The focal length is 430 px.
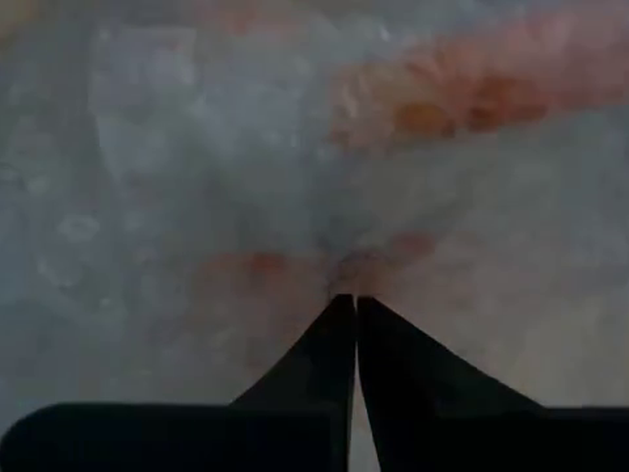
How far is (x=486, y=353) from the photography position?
153 mm

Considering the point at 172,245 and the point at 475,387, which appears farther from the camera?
the point at 172,245

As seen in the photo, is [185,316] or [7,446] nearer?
[7,446]

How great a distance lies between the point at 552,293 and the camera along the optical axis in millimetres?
170

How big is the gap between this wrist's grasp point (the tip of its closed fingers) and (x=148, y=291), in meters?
0.074

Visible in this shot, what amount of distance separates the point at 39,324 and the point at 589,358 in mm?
195

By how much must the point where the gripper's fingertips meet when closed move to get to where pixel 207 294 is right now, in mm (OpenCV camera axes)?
(-46, 0, 36)

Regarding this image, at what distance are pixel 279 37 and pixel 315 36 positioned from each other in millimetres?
15

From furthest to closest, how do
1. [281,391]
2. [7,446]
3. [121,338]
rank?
[121,338] > [281,391] > [7,446]

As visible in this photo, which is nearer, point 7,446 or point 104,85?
point 7,446

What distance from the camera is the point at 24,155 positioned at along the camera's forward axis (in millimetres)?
152

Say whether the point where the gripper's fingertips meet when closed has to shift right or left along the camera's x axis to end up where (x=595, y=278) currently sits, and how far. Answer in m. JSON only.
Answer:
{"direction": "right", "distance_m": 0.108}

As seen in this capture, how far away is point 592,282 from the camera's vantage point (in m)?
0.176

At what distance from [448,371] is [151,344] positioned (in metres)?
0.104

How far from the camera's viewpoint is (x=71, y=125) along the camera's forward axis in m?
0.157

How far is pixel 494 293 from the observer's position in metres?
0.162

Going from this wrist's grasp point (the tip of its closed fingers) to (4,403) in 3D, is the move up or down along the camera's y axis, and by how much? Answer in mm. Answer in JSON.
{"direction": "down", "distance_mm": 29}

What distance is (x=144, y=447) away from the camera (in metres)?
0.034

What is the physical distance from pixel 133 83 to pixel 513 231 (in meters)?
0.165

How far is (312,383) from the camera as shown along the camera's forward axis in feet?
0.204

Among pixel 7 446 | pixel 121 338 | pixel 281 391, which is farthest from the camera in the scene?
pixel 121 338

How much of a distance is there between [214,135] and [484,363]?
133mm

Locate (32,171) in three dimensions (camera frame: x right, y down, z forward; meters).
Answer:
(-0.101, -0.023, 0.151)

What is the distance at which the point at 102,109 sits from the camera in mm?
161

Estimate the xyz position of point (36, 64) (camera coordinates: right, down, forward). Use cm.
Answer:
(-10.7, -6.6, 16.1)

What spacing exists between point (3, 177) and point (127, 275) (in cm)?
5.7

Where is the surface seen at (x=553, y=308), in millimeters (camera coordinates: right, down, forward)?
(95, 29, 167)
